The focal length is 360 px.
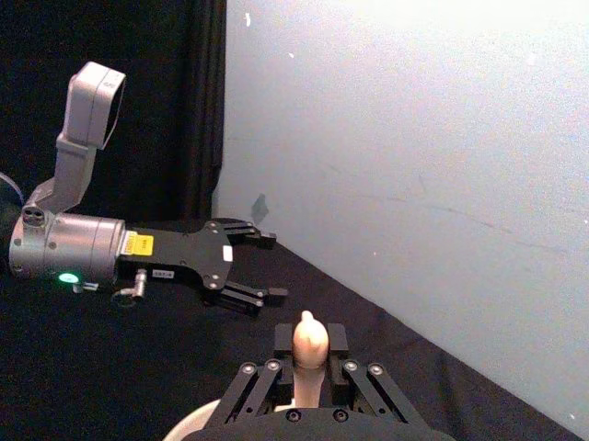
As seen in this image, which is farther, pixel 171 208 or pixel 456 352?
pixel 171 208

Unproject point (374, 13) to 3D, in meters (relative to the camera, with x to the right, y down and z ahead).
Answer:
(0.121, -0.309, 0.534)

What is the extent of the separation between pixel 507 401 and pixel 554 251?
0.558ft

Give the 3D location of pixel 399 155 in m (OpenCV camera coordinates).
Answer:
(0.154, -0.094, 0.520)

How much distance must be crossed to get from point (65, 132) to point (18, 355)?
0.266 meters

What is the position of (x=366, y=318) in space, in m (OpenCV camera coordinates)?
(0.107, 0.141, 0.522)

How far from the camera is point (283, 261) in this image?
679 millimetres

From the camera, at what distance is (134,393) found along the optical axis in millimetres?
336

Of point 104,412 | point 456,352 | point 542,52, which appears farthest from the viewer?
point 456,352

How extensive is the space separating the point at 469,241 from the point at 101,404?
433mm

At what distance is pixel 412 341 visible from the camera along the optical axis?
1.573 feet

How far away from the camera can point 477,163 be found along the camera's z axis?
1.423ft

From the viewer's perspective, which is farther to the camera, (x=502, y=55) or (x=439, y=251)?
(x=439, y=251)

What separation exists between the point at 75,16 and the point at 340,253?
28.66 inches

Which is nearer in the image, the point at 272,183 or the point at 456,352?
the point at 456,352

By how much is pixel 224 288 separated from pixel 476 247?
0.314 meters

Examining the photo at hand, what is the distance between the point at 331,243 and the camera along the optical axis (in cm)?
64.8

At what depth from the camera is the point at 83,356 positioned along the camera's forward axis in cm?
37.0

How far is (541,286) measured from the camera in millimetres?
388

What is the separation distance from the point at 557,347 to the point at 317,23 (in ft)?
1.941

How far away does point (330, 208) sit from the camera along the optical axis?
64.4cm

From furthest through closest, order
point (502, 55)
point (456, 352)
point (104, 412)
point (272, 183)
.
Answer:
point (272, 183) > point (456, 352) > point (502, 55) > point (104, 412)

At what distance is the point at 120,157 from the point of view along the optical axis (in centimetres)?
86.9
